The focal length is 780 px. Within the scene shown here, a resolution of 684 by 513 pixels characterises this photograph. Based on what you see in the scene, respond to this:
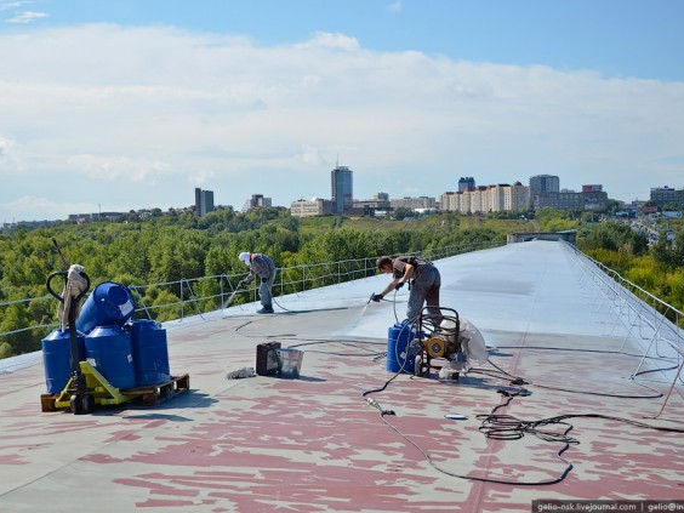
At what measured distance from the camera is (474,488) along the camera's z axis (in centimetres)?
665

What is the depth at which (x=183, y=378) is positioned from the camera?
1015cm

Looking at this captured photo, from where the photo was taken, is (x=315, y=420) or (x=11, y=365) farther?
(x=11, y=365)

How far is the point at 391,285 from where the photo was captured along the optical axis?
41.6 feet

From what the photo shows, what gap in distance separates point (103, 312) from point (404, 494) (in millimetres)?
4690

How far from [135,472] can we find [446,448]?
3053 mm

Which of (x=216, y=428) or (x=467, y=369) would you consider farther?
(x=467, y=369)

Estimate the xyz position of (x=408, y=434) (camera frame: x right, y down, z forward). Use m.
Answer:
(0.70, 1.90, 8.33)

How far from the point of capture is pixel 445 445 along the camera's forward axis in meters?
7.95

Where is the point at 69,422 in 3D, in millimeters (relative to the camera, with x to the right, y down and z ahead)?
(-3006, 1835, 8572)

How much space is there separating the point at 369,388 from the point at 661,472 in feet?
14.2

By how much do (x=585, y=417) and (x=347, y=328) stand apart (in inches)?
325

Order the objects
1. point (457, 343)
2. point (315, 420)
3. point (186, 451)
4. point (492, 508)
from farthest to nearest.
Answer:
point (457, 343) → point (315, 420) → point (186, 451) → point (492, 508)

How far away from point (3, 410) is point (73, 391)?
1.35 meters

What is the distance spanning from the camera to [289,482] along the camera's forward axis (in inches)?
263

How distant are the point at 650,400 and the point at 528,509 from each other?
5481mm

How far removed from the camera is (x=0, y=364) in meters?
13.8

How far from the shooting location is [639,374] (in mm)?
12860

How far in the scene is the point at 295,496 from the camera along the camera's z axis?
6331 mm

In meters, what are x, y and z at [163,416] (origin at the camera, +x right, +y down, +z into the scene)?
(-2.03, 1.81, 8.82)

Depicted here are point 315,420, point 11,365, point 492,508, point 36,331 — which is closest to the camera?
point 492,508

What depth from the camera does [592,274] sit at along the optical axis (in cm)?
3487

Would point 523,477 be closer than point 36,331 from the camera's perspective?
Yes
